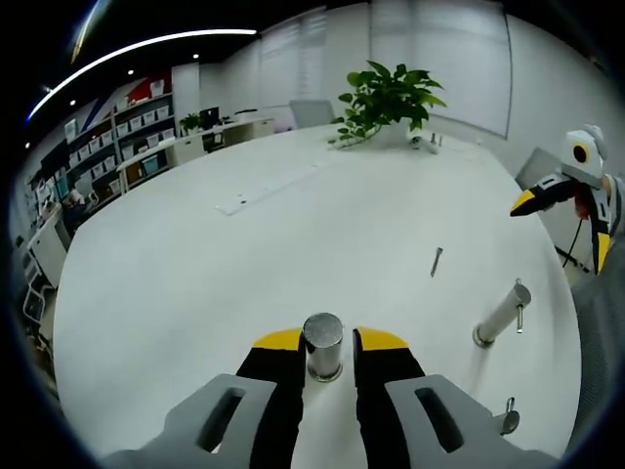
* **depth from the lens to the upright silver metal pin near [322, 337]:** 9.0 cm
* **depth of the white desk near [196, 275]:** 20.3 cm
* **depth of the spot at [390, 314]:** 16.9 cm
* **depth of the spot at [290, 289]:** 19.3 cm
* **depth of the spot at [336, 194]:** 35.7 cm
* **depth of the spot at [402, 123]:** 65.3 cm
